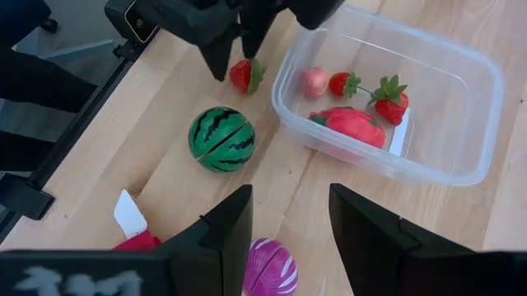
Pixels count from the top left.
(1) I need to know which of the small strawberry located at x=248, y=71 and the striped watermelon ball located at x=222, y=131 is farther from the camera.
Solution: The small strawberry.
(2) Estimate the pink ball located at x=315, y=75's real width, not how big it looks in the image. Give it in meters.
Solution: 0.027 meters.
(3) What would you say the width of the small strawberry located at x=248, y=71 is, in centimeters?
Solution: 3.5 centimeters.
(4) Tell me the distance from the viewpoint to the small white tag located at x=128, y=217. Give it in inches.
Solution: 9.8 inches.
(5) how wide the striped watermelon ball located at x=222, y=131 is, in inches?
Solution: 2.3 inches.
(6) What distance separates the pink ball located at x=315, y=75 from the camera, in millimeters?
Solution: 283 millimeters.
